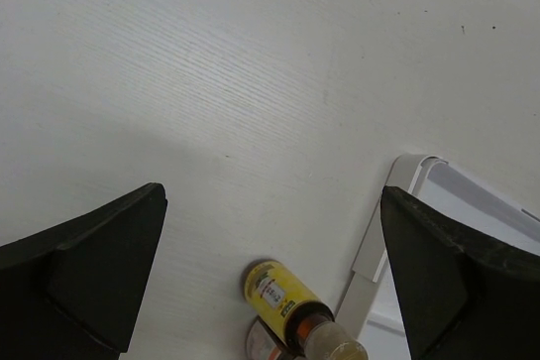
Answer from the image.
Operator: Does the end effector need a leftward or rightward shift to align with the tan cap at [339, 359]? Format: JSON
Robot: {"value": "right"}
